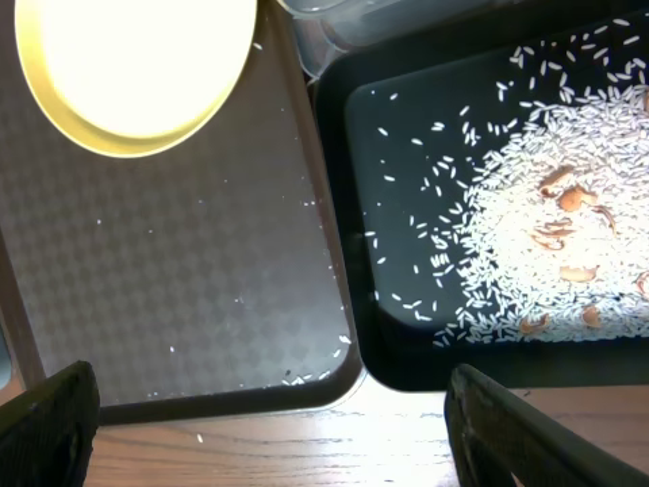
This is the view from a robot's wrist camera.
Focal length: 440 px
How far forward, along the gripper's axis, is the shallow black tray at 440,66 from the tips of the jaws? about 19.5 centimeters
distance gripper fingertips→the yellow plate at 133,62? about 28.3 centimeters
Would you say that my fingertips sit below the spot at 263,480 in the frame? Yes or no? no
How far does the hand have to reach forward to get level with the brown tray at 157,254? about 22.0 centimeters
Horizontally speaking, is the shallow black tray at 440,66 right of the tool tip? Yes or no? yes
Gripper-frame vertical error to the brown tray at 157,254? down: 7.4 centimeters
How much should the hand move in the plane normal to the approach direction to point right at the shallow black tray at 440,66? right: 9.7 centimeters, then up: 5.8 centimeters
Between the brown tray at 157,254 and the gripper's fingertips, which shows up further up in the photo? the brown tray at 157,254
